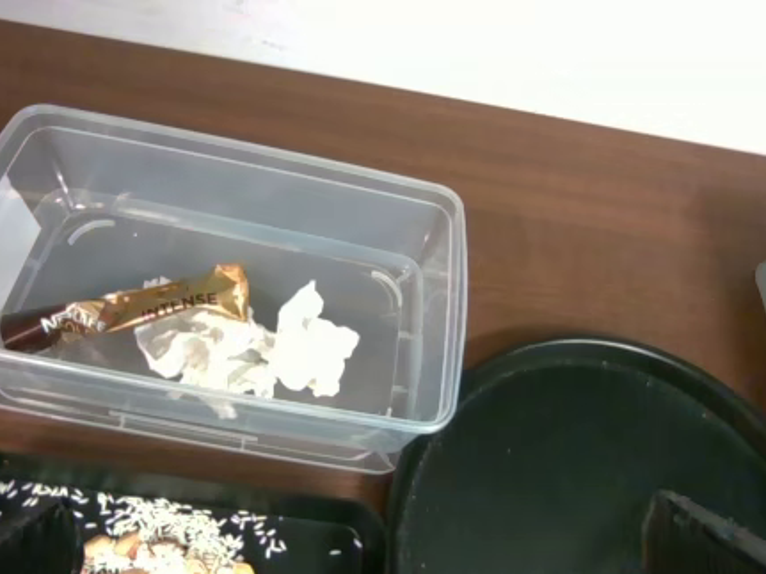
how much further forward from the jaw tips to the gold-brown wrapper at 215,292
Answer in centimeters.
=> Something like 30cm.
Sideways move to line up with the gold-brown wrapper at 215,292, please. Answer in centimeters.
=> 10cm to the left, roughly.
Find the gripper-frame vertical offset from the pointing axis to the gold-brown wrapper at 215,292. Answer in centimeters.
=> The gripper should go 9cm down.
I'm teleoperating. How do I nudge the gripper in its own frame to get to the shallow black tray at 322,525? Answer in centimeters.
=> Go 3cm to the left, 23cm down and 22cm forward.
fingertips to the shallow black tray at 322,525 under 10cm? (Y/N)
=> N.
